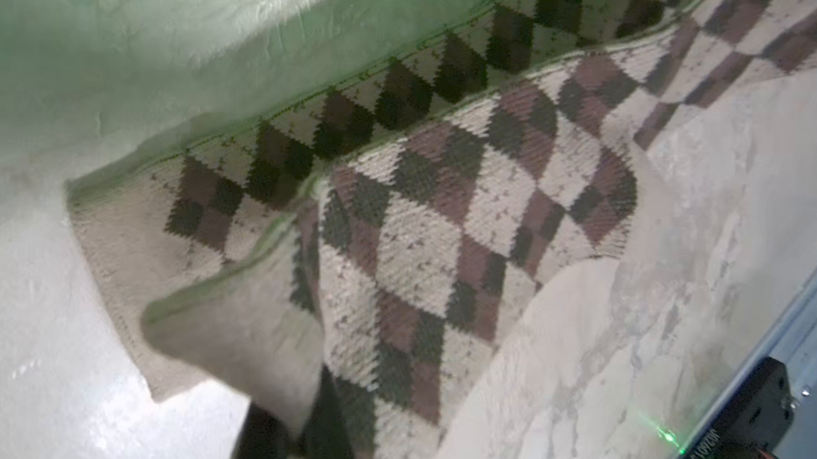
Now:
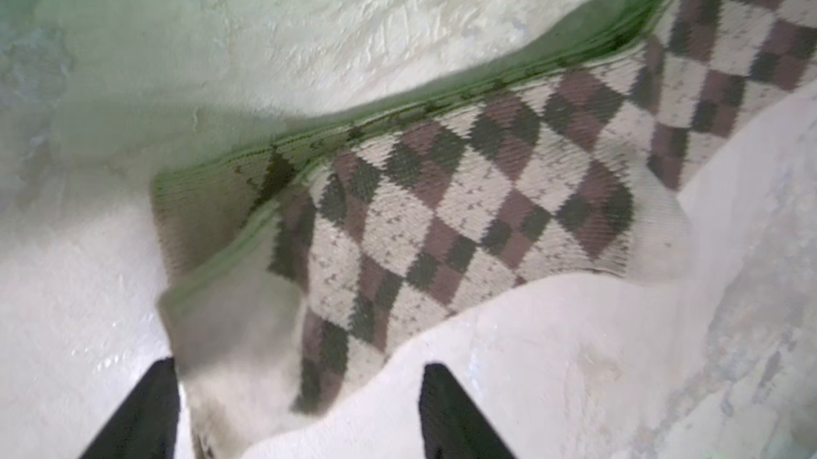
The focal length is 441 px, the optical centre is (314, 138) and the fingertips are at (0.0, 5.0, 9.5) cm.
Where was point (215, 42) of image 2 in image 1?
[114, 48]
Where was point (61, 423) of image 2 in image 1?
out of view
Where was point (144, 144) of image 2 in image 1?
[47, 149]
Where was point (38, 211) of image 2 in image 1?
out of view
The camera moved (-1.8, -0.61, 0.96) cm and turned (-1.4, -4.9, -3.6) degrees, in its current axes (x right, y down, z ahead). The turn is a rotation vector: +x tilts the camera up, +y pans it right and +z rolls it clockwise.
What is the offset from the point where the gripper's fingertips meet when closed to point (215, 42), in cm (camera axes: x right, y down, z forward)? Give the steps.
In image 1: (114, 48)
Lens distortion: small
Corrected for the turn = (114, 48) rotated by (1.4, 4.9, 3.6) degrees = (163, 29)
Parallax in x = 163 - 215 = -52 px
Pixels from centre = 163 - 314 = -151 px
Depth = (focal length × move right - pixels from centre × move ahead) / parallax = (441 × (-1.8) - (-151) × 0.96) / (-52) = (-793.8 - (-144.96)) / (-52) = -648.84 / (-52) = 12.5 cm
Right of the camera ≈ -2.8 cm
Down from the camera ≈ -2.5 cm
From the fingertips = (right, down, depth) - fingertips = (-2.8, -2.5, 12.5) - (0.0, 5.0, 9.5) = (-2.8, -7.5, 3.0) cm
Between the fingers? no
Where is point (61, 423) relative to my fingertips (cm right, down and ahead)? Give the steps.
In image 1: out of view, so can't triangulate
Depth ≈ 13.0 cm
Right of the camera ≈ -7.4 cm
Down from the camera ≈ 7.9 cm
From the fingertips = (right, down, depth) - fingertips = (-7.4, 7.9, 13.0) - (0.0, 5.0, 9.5) = (-7.4, 2.9, 3.5) cm
Between the fingers? no
